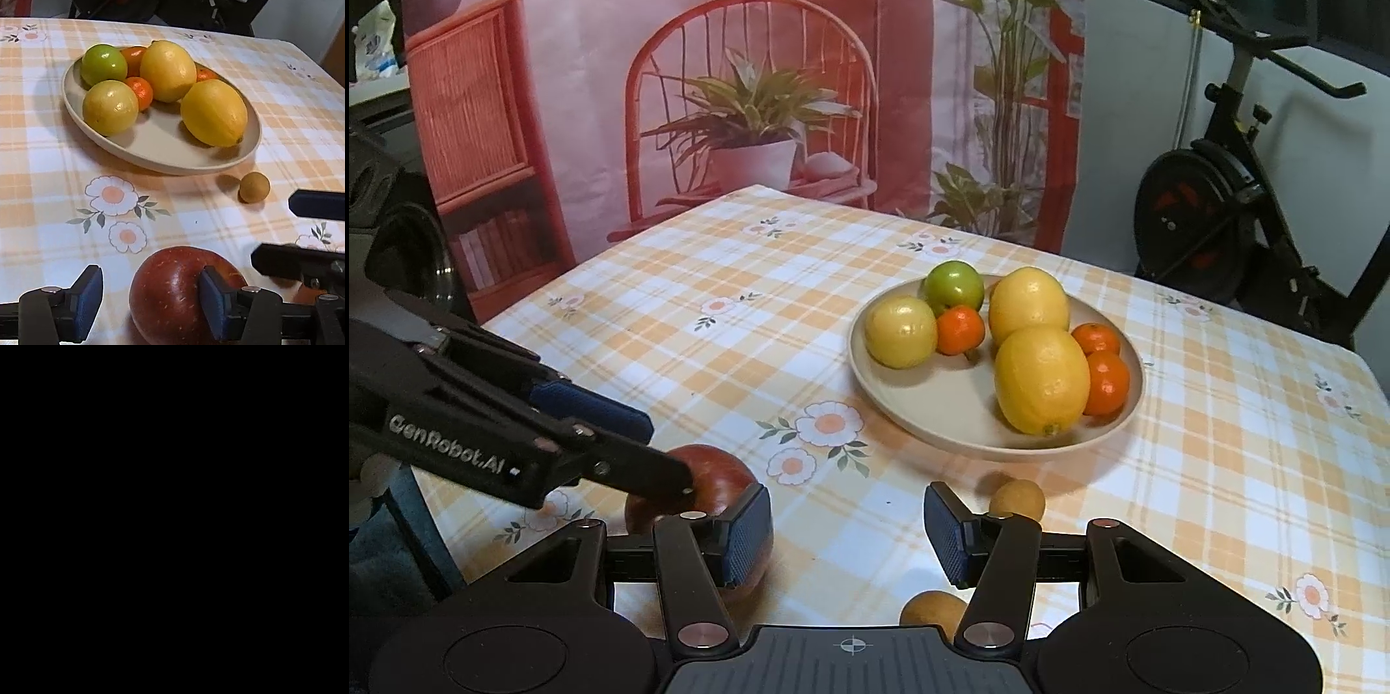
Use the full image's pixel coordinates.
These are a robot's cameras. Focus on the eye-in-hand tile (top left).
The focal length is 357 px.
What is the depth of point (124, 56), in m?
0.35
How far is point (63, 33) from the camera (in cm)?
42.8
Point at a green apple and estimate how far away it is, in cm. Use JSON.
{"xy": [103, 63], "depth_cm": 31.4}
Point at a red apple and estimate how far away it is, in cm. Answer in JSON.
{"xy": [175, 315], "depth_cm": 14.4}
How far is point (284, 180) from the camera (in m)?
0.33
